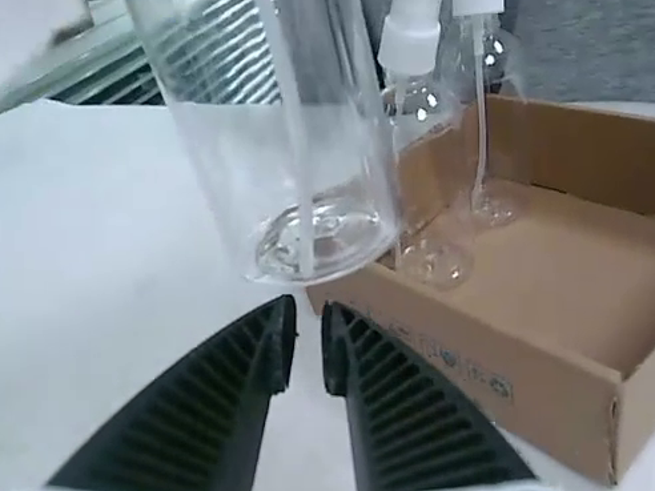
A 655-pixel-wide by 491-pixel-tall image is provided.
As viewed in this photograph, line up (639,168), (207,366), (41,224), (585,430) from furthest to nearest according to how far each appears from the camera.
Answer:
(41,224) → (639,168) → (585,430) → (207,366)

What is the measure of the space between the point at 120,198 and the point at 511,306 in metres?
0.332

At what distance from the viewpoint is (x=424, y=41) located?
0.259 metres

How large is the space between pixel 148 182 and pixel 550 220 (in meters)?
0.325

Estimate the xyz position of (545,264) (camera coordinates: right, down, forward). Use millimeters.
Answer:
(110, 9, 303)

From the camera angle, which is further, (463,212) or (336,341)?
(463,212)

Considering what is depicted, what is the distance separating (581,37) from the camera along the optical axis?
0.372 m

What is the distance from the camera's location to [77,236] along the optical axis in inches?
17.67

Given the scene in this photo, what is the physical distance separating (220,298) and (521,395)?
7.58 inches

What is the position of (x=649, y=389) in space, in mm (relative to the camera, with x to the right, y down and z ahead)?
(102, 46, 190)

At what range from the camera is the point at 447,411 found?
0.100m

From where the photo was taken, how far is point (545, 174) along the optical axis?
350 mm

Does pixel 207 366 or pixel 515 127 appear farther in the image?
pixel 515 127

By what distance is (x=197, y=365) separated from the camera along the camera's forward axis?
0.364ft

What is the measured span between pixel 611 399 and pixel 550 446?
0.047m

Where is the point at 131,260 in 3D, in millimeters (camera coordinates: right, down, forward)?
(-130, 10, 401)

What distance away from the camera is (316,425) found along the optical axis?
26.0 cm

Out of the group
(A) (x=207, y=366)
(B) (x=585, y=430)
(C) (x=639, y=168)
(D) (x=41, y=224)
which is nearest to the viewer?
(A) (x=207, y=366)

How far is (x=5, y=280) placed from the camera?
0.416m

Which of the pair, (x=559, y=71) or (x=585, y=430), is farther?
(x=559, y=71)

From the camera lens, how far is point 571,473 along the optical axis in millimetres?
210

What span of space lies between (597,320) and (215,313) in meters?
0.196

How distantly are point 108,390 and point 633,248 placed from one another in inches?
10.67
